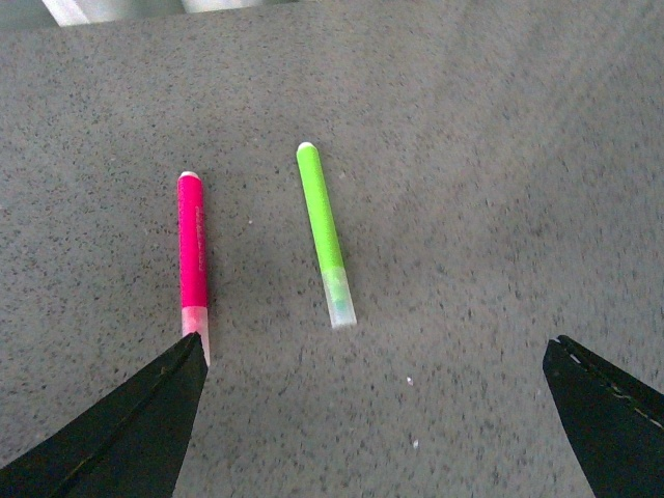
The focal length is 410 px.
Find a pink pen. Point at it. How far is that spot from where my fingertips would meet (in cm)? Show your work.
Where the fingertips would meet: at (364, 346), depth ~ 10.0 cm
Pink pen: at (192, 249), depth ~ 25.9 cm
Ahead = object depth - fingertip depth = 25.9 - 10.0 = 15.9 cm
Right of the fingertips ~ -9.6 cm
Down from the fingertips ~ -2.5 cm
Total distance = sqrt(ahead**2 + right**2 + down**2) = sqrt(15.9**2 + (-9.6)**2 + (-2.5)**2) = 18.7 cm
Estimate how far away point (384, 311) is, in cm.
25.7
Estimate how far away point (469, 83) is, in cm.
32.8
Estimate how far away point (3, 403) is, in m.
0.235
